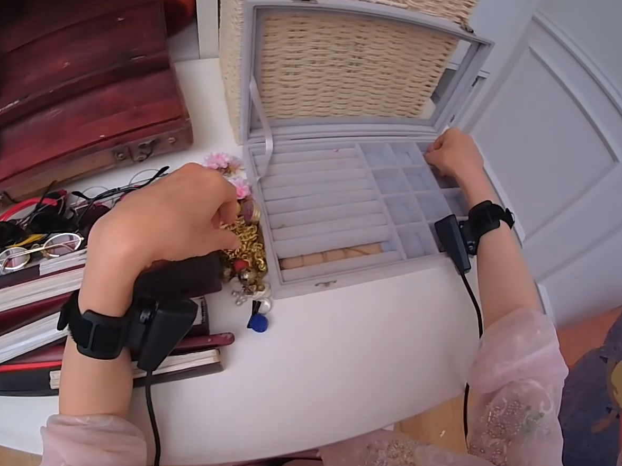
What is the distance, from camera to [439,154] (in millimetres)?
407

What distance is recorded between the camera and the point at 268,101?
37.9 centimetres

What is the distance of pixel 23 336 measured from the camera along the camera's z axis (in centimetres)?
21.0

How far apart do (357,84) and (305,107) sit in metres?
0.076

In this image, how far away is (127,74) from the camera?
1.482 ft

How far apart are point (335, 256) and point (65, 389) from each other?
31.3 cm

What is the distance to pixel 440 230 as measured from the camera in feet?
1.266

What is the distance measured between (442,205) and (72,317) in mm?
451

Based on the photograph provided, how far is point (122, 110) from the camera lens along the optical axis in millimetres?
425

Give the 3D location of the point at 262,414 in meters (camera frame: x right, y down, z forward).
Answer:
(-0.044, 0.180, 0.287)

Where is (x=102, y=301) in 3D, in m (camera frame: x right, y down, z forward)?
(-0.124, 0.040, 0.163)

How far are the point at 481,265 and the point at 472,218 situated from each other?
57mm

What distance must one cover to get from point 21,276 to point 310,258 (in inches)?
13.17

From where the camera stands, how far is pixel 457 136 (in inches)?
15.69

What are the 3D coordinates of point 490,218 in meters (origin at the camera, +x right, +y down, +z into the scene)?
(0.202, -0.020, 0.325)

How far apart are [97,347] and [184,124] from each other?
280mm

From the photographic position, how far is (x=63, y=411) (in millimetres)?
177

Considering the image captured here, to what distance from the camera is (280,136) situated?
415mm
